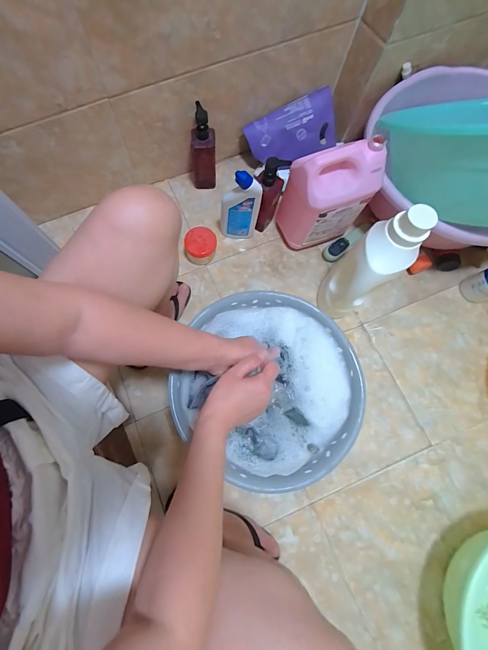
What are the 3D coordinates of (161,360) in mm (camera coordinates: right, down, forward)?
(-104, 39, 371)

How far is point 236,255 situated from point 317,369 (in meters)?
0.352

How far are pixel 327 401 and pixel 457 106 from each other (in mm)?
647

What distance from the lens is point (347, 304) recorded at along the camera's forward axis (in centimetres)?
65.7

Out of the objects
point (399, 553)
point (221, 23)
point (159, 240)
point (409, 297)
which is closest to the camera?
point (159, 240)

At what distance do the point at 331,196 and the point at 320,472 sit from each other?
0.453m

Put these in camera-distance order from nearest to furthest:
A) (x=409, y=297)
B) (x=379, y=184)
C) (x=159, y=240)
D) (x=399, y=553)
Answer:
1. (x=159, y=240)
2. (x=379, y=184)
3. (x=399, y=553)
4. (x=409, y=297)

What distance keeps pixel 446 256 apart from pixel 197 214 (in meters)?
0.569

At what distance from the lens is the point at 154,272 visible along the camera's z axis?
1.171 feet

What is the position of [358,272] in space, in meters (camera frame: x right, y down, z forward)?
(0.196, -0.098, 0.565)

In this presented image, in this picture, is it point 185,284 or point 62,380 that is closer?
point 62,380

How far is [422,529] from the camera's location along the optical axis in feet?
2.184

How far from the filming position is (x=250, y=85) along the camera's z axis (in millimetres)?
571

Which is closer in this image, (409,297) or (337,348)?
(337,348)

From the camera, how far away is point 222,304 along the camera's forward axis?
0.505 m

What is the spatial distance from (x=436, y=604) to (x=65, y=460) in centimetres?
71.1

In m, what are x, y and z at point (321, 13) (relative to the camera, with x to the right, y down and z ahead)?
(0.129, -0.534, 0.503)

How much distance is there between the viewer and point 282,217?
667 mm

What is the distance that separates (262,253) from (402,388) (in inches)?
16.66

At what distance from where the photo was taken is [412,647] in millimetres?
625

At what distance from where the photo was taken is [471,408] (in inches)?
27.86

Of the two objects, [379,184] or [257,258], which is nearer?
[379,184]

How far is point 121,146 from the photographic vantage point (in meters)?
0.549
